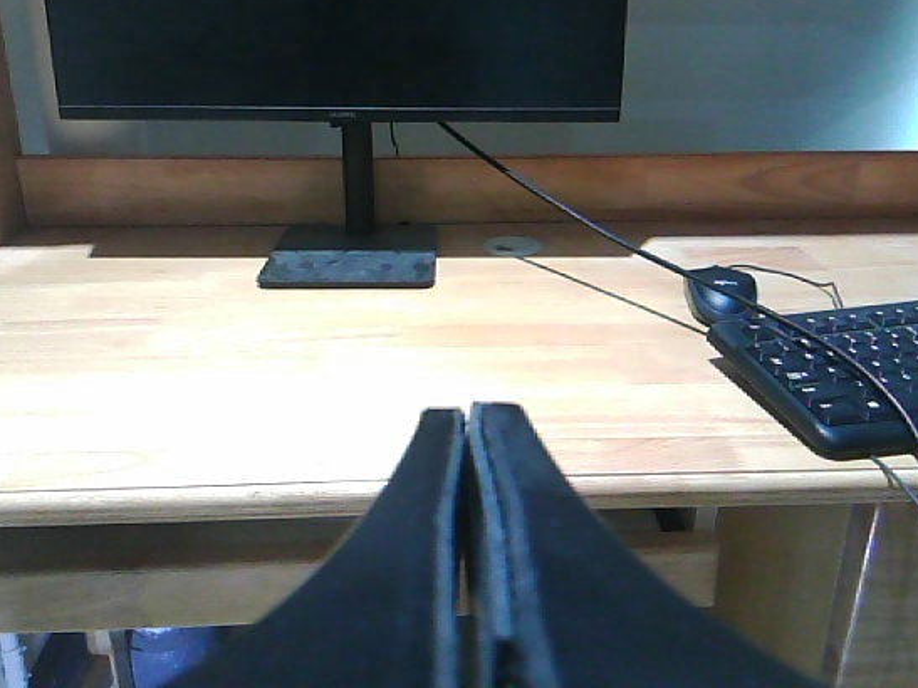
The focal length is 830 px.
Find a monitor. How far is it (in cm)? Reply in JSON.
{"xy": [338, 0], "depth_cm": 78.8}
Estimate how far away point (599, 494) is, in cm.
52.6
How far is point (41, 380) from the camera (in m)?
0.634
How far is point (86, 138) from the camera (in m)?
0.988
